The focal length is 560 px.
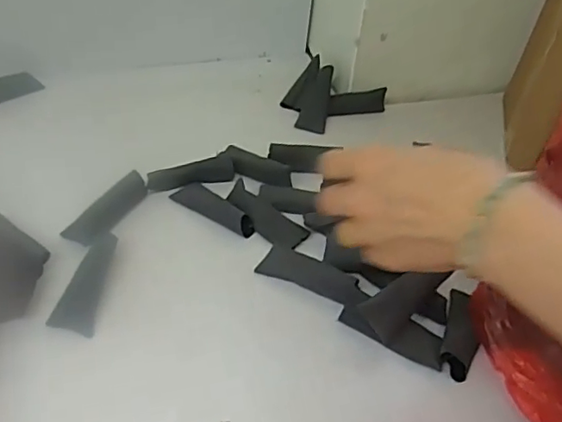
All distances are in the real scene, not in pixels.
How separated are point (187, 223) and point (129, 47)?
16.80 inches

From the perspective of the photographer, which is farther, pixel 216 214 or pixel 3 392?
pixel 216 214

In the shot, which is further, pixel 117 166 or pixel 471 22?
pixel 471 22

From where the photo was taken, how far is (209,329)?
538mm

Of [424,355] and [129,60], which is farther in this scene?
[129,60]

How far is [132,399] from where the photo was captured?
479 millimetres

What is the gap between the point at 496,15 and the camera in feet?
2.621

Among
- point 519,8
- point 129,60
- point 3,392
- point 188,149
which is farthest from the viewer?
point 129,60

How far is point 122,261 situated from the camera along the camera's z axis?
57.9 centimetres

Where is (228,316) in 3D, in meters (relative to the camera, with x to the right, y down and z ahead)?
(-0.052, 0.104, 0.550)

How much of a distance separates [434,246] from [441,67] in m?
0.586

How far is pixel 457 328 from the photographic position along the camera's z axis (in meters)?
0.536

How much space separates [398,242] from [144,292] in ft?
1.053

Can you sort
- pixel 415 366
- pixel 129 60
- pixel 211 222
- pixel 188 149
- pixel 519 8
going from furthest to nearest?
1. pixel 129 60
2. pixel 519 8
3. pixel 188 149
4. pixel 211 222
5. pixel 415 366

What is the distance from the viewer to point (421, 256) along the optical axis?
315mm

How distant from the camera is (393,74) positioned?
0.811 m

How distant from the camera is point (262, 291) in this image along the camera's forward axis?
0.575m

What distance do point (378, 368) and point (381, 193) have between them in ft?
0.826

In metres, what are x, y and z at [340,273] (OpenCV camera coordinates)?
(0.061, 0.066, 0.582)

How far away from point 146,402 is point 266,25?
660 mm

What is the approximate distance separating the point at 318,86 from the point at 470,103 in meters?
0.256

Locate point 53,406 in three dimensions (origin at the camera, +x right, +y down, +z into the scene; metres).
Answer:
(-0.192, 0.164, 0.463)

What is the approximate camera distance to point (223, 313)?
0.551m
